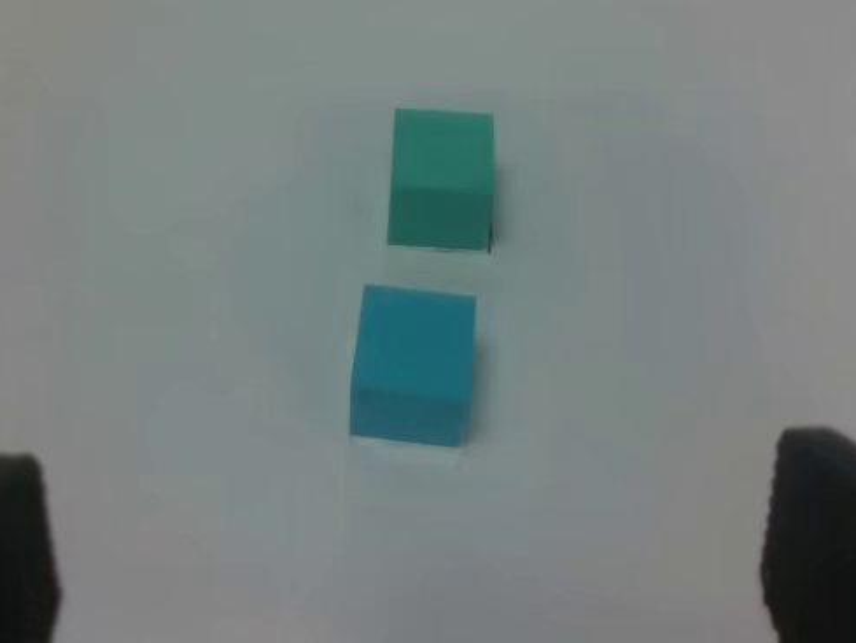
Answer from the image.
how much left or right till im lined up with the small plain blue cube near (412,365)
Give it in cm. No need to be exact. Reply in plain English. Just about 2 centimeters right.
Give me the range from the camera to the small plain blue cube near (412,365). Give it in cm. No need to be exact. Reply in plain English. Estimated at 36 centimeters.
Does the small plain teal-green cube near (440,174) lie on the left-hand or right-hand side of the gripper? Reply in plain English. Easy: right.
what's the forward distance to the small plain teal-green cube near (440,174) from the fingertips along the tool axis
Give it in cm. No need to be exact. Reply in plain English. Around 28 centimeters to go.
